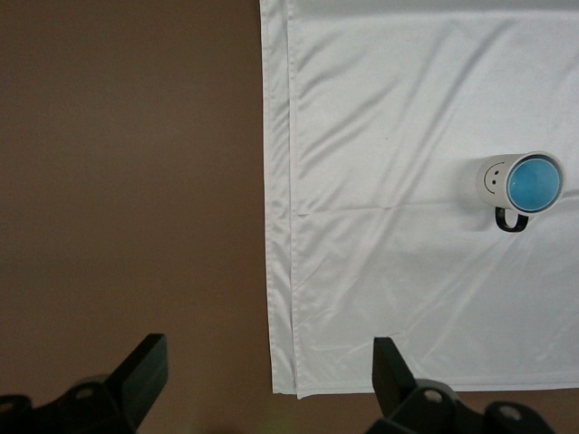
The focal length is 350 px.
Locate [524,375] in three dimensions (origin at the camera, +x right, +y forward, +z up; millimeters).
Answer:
(446, 653, -301)

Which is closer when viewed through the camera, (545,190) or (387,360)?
(387,360)

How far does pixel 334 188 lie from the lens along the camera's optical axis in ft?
1.931

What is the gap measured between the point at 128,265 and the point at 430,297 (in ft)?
1.751

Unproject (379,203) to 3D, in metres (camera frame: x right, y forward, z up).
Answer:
(0.152, 0.594, 0.023)

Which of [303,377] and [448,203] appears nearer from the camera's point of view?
[448,203]

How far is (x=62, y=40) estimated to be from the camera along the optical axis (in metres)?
0.541

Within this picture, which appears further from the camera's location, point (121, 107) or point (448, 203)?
point (448, 203)

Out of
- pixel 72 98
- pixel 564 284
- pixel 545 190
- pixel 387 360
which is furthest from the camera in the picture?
pixel 564 284

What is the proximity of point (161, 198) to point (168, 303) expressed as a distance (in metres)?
0.185

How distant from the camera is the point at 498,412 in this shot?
0.310ft

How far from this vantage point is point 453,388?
2.141 feet

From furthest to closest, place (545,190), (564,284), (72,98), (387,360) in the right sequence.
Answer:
(564,284)
(72,98)
(545,190)
(387,360)

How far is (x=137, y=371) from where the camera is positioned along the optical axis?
122 millimetres

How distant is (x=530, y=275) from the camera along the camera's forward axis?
0.623 meters

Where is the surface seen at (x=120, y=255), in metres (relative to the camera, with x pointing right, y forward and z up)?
(-0.288, 0.597, -0.065)

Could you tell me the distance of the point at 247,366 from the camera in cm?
63.7

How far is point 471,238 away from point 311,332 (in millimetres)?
328

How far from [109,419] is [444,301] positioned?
636 mm

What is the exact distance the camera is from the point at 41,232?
0.587m

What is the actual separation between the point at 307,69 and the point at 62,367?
670 mm

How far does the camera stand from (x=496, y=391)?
0.659m

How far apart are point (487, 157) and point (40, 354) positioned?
0.853 m
